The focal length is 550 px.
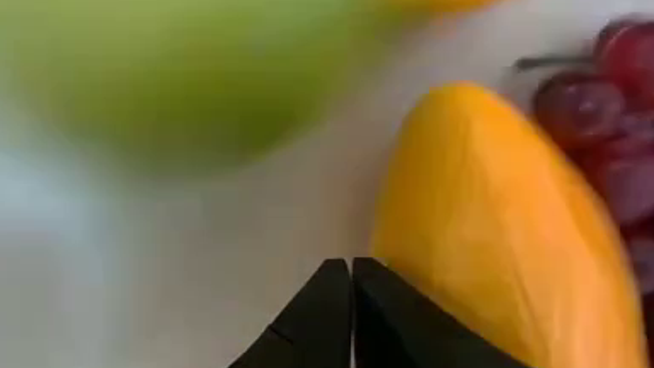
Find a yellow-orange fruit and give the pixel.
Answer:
(404, 259)

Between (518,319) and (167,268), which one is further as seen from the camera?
(167,268)

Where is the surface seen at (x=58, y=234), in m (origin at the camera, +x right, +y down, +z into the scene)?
(-0.058, 0.011, 0.116)

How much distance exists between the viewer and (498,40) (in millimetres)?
149

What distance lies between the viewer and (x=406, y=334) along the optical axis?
73 millimetres

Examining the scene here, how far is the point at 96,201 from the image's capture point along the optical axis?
0.387 feet

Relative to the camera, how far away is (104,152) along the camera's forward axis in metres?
0.118

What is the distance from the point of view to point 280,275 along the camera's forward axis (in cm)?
13.2

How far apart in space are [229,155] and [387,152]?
4.0 cm

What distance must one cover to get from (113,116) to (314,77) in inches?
1.84

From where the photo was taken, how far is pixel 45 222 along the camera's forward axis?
11.5cm

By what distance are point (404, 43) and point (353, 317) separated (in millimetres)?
80

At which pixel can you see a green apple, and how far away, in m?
[157, 14], 0.120 m

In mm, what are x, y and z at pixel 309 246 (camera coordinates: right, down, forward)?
(-5, 15, 134)

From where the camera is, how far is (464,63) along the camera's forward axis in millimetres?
146

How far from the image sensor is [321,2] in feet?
0.425

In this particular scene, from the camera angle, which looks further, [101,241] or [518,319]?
[101,241]

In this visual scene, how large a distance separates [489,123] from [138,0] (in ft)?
0.257

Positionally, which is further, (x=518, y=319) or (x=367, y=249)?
(x=367, y=249)
